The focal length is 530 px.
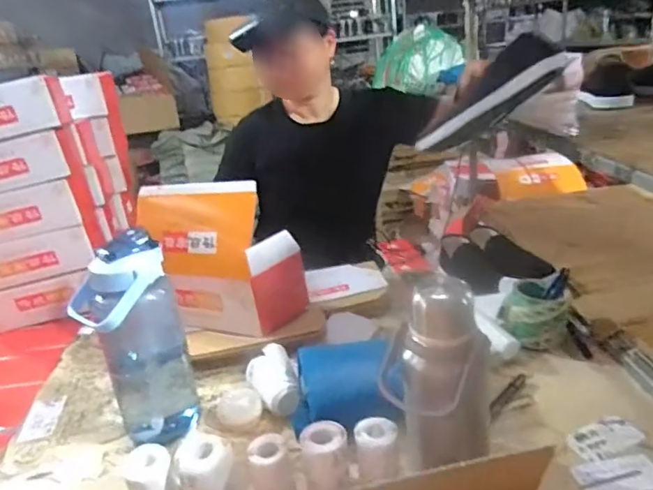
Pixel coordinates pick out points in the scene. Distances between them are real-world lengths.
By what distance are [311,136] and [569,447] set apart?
963mm

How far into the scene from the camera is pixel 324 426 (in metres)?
0.593

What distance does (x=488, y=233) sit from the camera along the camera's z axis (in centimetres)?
119.7

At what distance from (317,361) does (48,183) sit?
0.854 m

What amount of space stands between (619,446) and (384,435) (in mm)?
309

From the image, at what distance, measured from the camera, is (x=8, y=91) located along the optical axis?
3.843 feet

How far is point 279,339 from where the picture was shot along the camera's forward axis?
0.930 meters

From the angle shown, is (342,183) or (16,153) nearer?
(16,153)

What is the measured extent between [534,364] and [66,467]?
714 millimetres

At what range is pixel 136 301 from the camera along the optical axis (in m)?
0.692

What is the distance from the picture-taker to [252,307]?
0.916 metres

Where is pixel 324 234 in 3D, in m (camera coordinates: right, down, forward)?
(-0.005, -0.028, 1.477)

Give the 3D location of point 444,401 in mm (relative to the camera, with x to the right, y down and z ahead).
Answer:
(130, 172, 587)

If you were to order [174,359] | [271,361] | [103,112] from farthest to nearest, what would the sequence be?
[103,112], [271,361], [174,359]

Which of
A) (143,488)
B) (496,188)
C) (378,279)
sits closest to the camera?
(143,488)

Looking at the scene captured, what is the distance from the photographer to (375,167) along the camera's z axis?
144.4 centimetres

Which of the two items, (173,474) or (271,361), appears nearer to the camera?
(173,474)

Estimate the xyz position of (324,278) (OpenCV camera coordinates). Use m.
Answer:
(-0.004, 0.072, 1.162)

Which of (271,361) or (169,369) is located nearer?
(169,369)

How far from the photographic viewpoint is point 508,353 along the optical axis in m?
0.828

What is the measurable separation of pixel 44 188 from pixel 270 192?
1.745ft

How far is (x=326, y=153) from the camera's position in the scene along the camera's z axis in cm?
141.3

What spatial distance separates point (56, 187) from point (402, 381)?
0.993m
